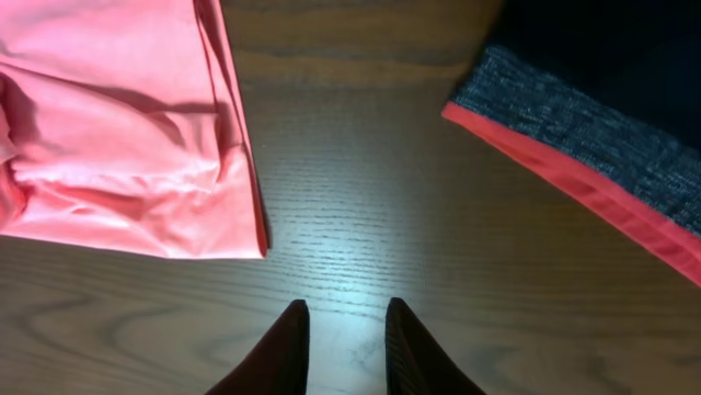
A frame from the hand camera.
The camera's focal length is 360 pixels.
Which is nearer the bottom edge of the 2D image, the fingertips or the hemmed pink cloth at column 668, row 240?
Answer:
the fingertips
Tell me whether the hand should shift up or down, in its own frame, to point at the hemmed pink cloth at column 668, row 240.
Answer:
down
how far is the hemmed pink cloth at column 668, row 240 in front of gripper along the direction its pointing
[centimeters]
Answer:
around 11 cm
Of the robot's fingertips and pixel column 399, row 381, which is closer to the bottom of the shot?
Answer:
pixel column 399, row 381
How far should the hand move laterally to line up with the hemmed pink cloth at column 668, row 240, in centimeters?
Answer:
19 cm to the right
